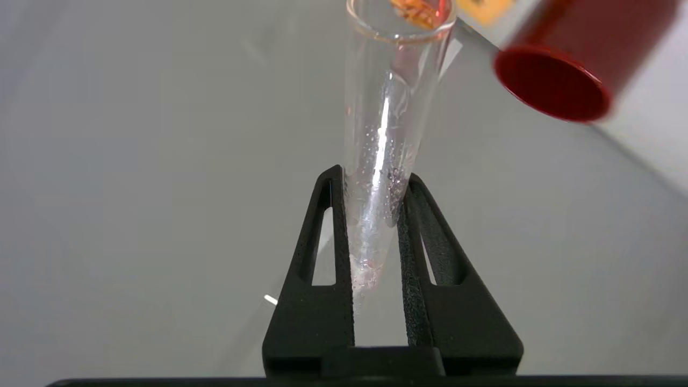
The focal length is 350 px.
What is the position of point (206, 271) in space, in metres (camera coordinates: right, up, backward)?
(-0.173, -0.104, -0.445)

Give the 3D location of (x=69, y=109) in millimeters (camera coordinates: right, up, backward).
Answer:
(-324, 97, -410)

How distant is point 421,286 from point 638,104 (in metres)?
0.381

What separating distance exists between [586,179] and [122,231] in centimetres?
58.7

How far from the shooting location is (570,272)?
1.460ft

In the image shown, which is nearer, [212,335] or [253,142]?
[253,142]

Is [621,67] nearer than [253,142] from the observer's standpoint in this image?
Yes

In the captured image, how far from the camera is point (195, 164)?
42.1 cm

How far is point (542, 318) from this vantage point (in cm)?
45.2

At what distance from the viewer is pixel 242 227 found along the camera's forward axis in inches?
17.08

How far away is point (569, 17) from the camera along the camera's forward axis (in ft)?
0.644

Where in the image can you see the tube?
(387, 108)

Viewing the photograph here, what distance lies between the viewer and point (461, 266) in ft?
0.283

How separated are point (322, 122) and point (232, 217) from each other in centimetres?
16.2

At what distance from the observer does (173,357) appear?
1.536 ft

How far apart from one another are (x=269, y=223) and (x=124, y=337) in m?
0.260

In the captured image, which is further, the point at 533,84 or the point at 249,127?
the point at 249,127

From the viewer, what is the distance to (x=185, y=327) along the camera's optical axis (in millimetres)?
460
